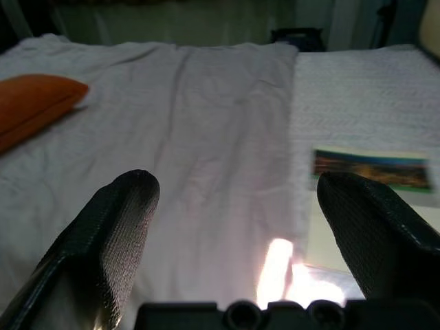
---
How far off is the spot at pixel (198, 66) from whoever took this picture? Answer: 986 millimetres
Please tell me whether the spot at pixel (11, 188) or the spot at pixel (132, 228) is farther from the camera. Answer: the spot at pixel (11, 188)
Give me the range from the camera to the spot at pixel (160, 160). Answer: 567 millimetres
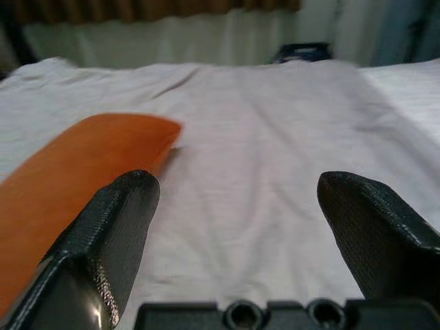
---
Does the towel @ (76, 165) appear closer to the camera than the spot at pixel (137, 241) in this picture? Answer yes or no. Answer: no
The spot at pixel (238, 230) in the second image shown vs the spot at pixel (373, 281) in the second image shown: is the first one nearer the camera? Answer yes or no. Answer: no
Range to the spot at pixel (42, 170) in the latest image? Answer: 406 millimetres
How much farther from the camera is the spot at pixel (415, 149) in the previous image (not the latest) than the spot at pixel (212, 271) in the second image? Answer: 198 millimetres
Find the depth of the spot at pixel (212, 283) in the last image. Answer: 358 millimetres
